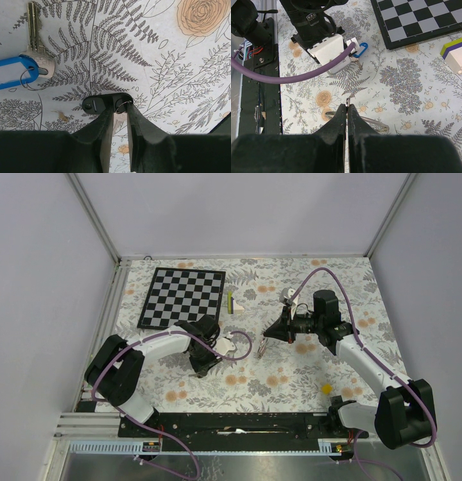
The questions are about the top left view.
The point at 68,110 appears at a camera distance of 0.151 meters.
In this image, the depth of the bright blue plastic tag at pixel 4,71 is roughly 0.120 meters.
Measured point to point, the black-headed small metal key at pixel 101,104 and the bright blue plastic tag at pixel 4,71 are 0.080 meters apart.
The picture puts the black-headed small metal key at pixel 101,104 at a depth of 0.146 meters.
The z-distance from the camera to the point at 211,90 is 0.155 meters.
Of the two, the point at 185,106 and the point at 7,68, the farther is the point at 185,106.
